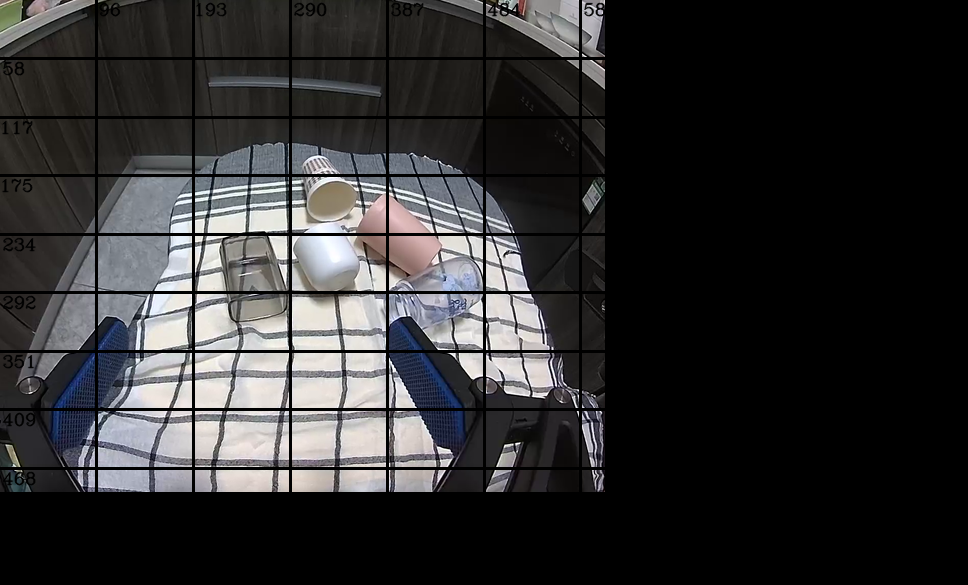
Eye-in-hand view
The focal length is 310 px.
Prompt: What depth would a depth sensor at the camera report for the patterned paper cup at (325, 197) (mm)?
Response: Roughly 435 millimeters.

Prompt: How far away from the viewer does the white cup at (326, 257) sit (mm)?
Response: Roughly 354 millimeters.

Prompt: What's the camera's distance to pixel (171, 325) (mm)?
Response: Roughly 340 millimeters.

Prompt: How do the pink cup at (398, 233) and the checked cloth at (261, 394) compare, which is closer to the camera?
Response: The checked cloth.

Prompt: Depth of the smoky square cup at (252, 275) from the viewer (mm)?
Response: Roughly 394 millimeters.

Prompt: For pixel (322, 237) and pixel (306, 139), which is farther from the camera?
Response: Pixel (306, 139).

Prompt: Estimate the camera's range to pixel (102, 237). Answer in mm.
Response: Roughly 998 millimeters.

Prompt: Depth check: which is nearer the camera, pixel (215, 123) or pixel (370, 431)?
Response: Pixel (370, 431).

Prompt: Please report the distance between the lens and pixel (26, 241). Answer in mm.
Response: Roughly 600 millimeters.

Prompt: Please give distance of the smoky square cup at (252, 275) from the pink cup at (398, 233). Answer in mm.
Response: Roughly 193 millimeters.

